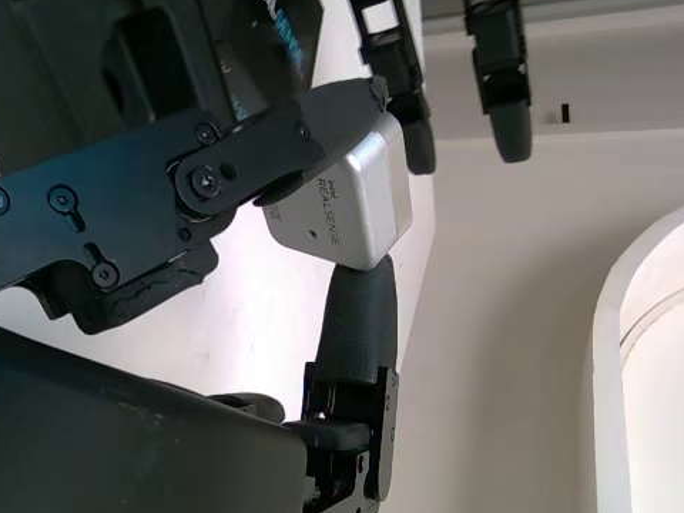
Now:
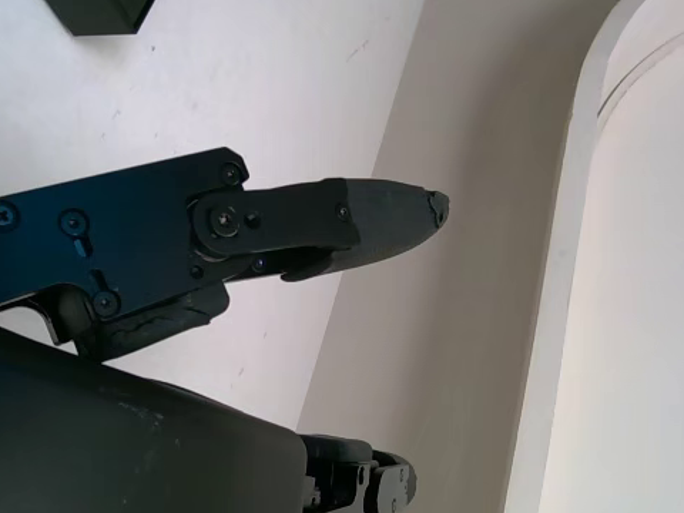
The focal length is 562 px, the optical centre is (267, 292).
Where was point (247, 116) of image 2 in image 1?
[269, 366]
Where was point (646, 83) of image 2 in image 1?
[654, 336]
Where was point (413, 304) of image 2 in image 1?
out of view
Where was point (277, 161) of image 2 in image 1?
[297, 416]
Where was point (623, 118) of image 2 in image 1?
[639, 370]
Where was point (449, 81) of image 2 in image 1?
[455, 326]
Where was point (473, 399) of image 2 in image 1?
out of view
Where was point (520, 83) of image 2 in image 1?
[527, 330]
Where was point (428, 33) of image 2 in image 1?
[431, 280]
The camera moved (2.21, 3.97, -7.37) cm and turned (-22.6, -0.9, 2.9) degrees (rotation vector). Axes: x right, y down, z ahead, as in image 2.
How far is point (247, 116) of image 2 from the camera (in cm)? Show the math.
In image 1: (269, 366)
Lens distortion: small
Corrected for the turn = (269, 366) rotated by (22.6, 0.9, -2.9) degrees = (276, 140)
Shift in x = 276 - 247 = 29 px
Pixels from centre = 276 - 267 = 9 px
Depth = (focal length * move right - pixels from centre * move ahead) / shift = (562 * 2.21 - 9 * (-7.37)) / 29 = (1242.02 - (-66.33)) / 29 = 1308.35 / 29 = 45.1 cm
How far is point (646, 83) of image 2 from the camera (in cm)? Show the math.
In image 1: (654, 336)
Lens distortion: small
Corrected for the turn = (654, 336) rotated by (22.6, 0.9, -2.9) degrees = (686, 85)
Shift in x = 686 - 646 = 40 px
Pixels from centre = 686 - 267 = 419 px
Depth = (focal length * move right - pixels from centre * move ahead) / shift = (562 * 2.21 - 419 * (-7.37)) / 40 = (1242.02 - (-3088.03)) / 40 = 4330.05 / 40 = 108.3 cm
